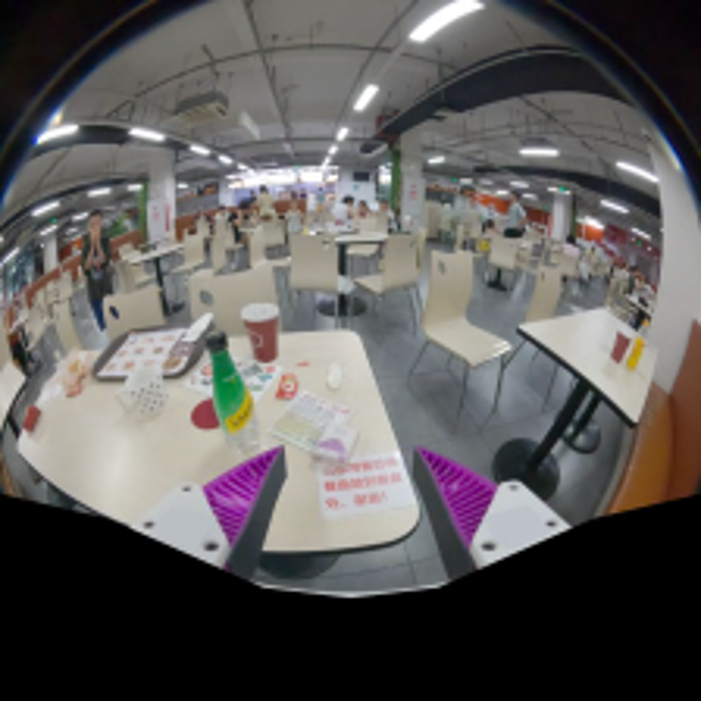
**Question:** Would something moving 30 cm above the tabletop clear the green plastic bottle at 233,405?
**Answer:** Yes

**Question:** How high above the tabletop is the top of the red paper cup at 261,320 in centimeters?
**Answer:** 12.4

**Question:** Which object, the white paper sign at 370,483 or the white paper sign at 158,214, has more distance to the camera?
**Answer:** white paper sign at 158,214

